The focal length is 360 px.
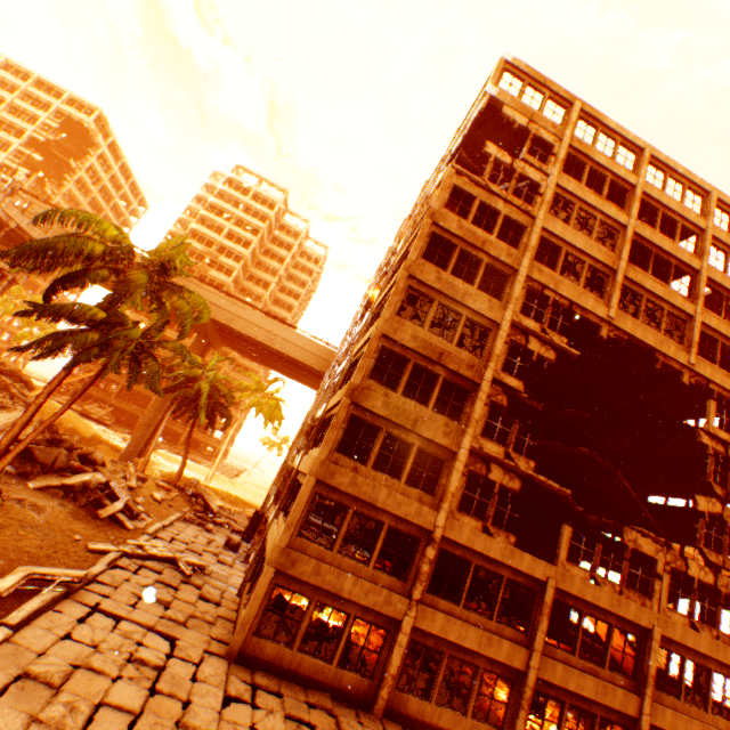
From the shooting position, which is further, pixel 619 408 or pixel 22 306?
pixel 22 306

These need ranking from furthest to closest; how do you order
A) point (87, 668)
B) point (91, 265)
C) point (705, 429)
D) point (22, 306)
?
point (22, 306) → point (705, 429) → point (91, 265) → point (87, 668)

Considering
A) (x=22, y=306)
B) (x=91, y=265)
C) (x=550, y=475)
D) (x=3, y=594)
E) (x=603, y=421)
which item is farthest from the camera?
(x=22, y=306)

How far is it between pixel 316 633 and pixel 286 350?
3162 cm

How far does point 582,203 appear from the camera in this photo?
19.2 metres

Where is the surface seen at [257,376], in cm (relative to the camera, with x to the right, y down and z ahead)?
(-1424, 158, 4822)

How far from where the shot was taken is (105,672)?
323 inches

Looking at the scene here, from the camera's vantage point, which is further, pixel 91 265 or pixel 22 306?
pixel 22 306

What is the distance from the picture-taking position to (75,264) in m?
15.3

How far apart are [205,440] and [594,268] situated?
61.5 metres

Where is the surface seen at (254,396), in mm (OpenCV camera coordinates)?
(-14663, 4179, 48625)

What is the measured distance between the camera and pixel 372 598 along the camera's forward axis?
481 inches

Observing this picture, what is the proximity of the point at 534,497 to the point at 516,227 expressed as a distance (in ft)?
44.4

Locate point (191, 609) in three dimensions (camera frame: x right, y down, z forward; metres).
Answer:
(-6.02, 8.47, 12.64)

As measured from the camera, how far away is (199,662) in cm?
1017

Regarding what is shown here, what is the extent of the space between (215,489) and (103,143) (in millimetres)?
61684

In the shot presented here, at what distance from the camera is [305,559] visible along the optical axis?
11984 mm

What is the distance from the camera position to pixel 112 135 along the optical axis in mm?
62844

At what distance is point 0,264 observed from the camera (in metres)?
27.2

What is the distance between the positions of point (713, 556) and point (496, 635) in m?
11.2

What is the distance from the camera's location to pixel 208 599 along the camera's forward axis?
13.9m

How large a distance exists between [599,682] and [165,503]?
80.1 ft
